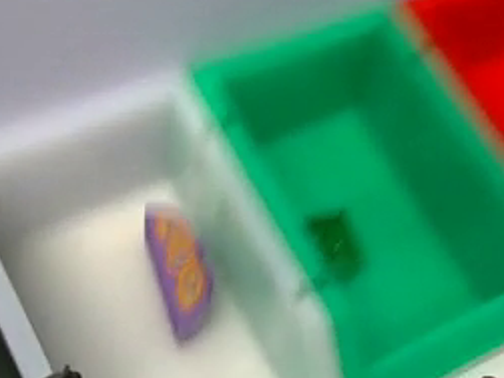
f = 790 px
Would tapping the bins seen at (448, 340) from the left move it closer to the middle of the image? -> no
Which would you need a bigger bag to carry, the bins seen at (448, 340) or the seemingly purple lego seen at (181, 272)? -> the bins
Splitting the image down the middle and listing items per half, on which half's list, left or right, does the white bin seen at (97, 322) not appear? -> right
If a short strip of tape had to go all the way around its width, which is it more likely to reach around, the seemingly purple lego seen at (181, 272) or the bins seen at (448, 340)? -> the seemingly purple lego
